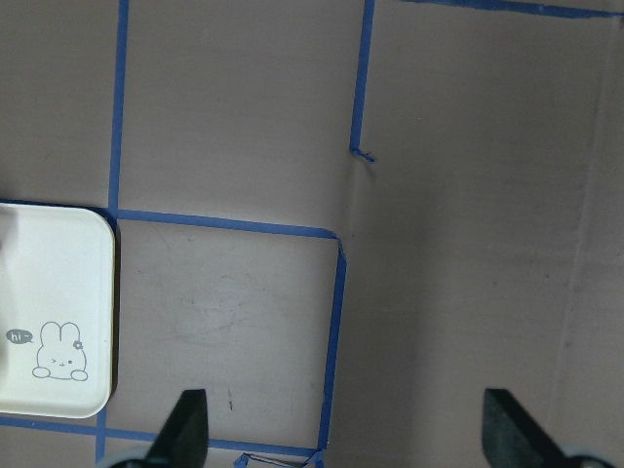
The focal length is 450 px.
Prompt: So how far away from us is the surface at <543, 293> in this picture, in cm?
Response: 47.1 cm

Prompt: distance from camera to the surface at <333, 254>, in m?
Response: 0.469 m

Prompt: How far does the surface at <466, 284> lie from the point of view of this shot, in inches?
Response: 18.5 in

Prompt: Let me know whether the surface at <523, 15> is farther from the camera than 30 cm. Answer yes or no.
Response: yes

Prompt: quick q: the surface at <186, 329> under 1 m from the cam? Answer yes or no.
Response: yes

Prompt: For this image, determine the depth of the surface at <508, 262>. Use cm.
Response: 46.7 cm

